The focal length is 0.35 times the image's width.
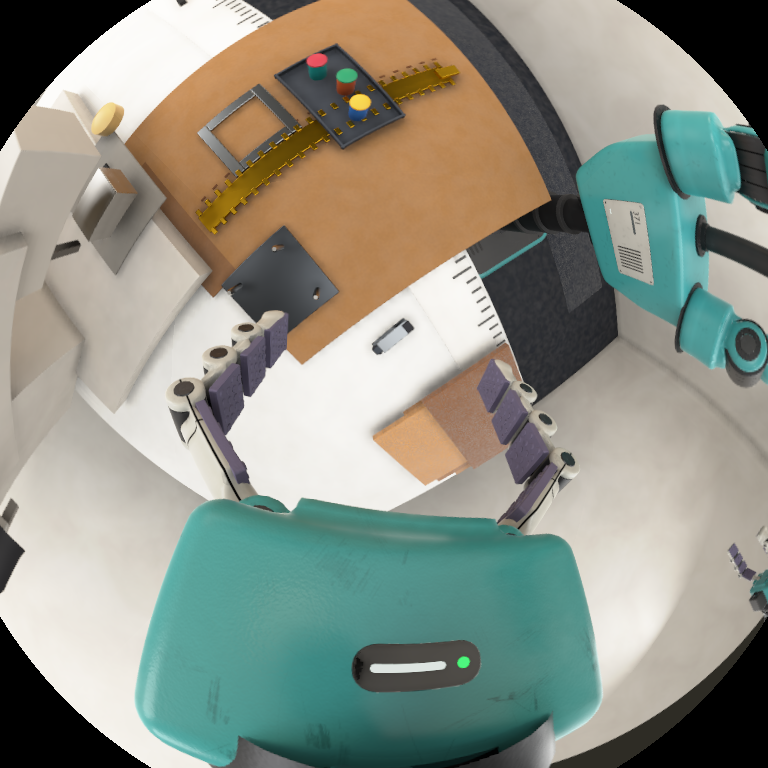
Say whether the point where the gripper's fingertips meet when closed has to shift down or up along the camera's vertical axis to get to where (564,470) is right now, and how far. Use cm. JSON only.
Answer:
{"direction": "down", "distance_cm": 5.1}

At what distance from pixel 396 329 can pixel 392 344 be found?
0.035 m

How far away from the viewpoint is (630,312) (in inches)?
54.63

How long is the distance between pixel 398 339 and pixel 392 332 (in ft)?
0.070

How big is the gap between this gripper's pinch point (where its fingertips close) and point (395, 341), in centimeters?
42.8

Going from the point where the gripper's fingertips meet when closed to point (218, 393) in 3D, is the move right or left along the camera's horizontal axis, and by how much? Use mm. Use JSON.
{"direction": "left", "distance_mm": 58}

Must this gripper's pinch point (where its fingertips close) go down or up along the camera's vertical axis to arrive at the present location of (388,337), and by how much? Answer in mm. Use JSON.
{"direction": "up", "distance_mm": 80}

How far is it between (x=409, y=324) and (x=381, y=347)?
0.253 ft

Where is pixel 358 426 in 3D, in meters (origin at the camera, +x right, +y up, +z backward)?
(-0.066, -0.111, -0.697)

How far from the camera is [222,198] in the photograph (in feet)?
1.144

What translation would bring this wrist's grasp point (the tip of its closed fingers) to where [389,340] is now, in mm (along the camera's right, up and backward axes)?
(9, 74, -417)

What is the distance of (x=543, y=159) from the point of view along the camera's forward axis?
0.937 meters

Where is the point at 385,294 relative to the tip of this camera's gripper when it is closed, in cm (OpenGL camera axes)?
(0.0, 16.0, -37.0)

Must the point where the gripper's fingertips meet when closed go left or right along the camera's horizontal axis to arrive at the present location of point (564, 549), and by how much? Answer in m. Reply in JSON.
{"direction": "right", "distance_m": 0.036}

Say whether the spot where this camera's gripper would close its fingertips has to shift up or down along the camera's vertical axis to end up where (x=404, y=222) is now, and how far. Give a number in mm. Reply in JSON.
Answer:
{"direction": "up", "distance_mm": 286}

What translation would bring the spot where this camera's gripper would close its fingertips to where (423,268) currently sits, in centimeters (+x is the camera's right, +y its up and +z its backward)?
(7.6, 21.2, -35.3)

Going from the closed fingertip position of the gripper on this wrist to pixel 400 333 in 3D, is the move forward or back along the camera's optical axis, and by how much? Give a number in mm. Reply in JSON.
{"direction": "forward", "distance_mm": 413}

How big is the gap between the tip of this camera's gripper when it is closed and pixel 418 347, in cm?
46.7

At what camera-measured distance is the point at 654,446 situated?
1.044 meters

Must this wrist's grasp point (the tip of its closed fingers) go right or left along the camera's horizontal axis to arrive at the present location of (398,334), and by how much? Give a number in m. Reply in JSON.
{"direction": "right", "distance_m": 0.027}
